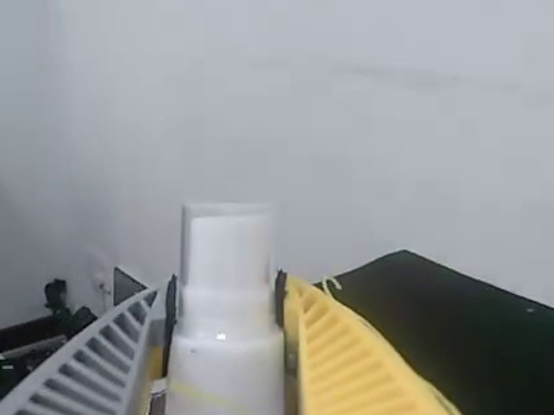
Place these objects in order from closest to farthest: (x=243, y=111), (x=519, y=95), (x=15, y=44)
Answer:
(x=519, y=95) < (x=243, y=111) < (x=15, y=44)

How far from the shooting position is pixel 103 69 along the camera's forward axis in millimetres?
1215

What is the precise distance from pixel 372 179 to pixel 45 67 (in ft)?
3.10

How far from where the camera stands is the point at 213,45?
96.5 centimetres

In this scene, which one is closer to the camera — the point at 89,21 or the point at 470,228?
the point at 470,228

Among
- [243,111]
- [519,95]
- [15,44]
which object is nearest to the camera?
[519,95]

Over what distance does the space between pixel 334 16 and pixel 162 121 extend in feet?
1.48

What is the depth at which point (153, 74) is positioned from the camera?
1.10m

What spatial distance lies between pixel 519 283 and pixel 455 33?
11.40 inches

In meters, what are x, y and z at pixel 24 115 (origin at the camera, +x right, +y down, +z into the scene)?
(-0.603, -0.220, 1.409)

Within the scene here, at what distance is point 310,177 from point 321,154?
0.04 metres

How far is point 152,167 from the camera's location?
117.6cm

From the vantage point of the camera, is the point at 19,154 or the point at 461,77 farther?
the point at 19,154

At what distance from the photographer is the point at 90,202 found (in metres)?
1.40

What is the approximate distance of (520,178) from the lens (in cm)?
66.1

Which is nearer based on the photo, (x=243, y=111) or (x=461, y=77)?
(x=461, y=77)

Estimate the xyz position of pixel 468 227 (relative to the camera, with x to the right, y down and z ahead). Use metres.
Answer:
(0.226, 0.023, 0.720)

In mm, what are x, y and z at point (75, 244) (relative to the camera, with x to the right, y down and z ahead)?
(-518, 95, 1530)

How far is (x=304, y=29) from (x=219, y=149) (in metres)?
0.28

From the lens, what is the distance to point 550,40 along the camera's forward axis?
603 millimetres

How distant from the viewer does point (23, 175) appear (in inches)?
57.34

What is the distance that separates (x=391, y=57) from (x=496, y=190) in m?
0.20

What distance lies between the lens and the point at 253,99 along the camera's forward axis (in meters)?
0.93
